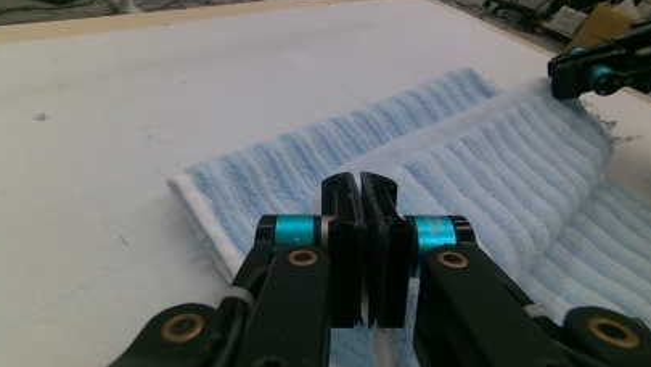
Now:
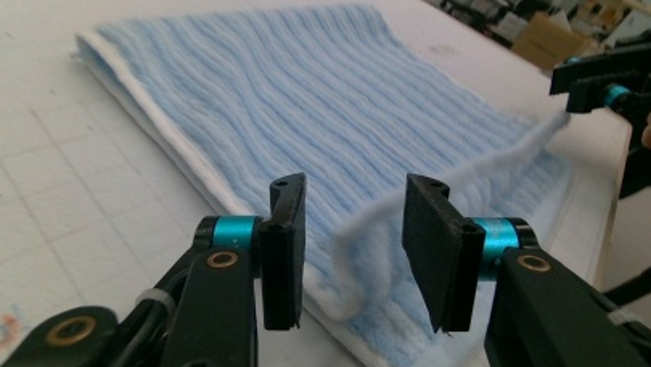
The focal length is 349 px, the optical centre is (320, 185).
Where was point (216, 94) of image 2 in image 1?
hidden
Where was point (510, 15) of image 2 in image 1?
[565, 8]
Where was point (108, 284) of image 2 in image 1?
out of view
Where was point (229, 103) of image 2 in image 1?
hidden
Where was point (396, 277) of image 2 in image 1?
out of view
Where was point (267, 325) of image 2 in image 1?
on the gripper
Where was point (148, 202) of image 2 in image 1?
out of view
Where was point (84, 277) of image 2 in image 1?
out of view
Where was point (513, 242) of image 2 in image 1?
on the gripper
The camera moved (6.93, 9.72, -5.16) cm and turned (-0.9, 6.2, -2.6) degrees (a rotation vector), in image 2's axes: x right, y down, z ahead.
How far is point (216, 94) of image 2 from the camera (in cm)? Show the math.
Match in image 1: hidden, so can't triangulate
Depth ≈ 20.9 cm
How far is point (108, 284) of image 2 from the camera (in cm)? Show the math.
Match in image 1: out of view, so can't triangulate
Depth ≈ 11.6 cm
